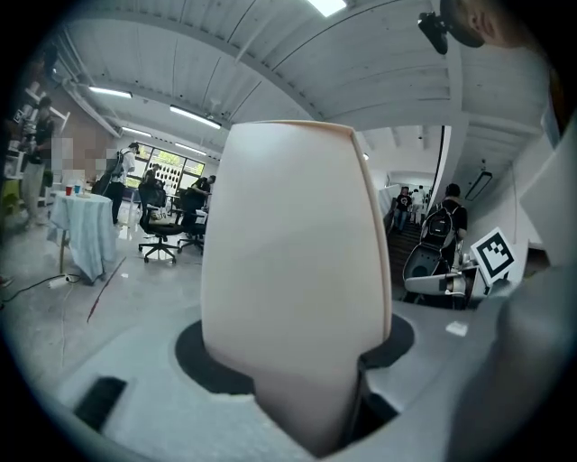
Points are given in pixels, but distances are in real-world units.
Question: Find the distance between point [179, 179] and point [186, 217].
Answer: 16.6 ft

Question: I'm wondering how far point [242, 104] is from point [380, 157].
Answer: 25.5 ft

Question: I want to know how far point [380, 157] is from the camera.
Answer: 21.5 ft

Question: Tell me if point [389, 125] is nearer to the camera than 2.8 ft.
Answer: no

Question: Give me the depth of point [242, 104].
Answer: 6.7 ft

